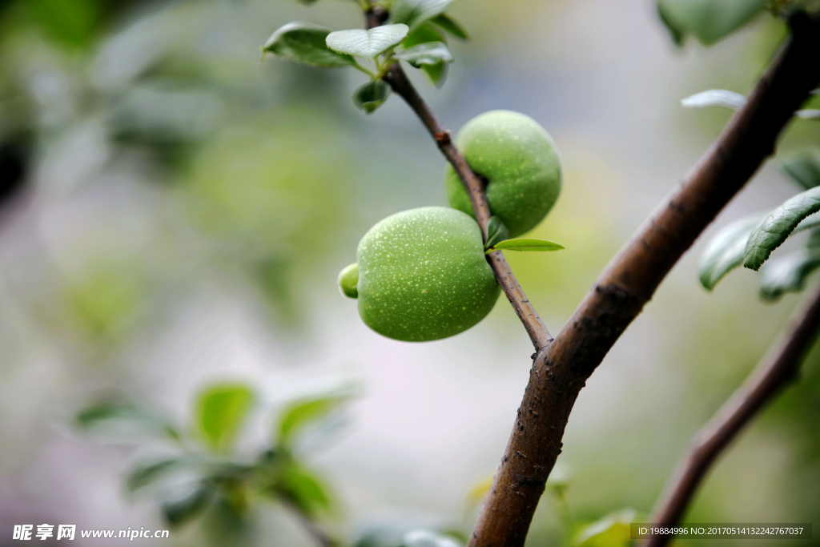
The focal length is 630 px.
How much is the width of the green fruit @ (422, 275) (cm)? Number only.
4
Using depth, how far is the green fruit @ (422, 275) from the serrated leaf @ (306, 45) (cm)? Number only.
7
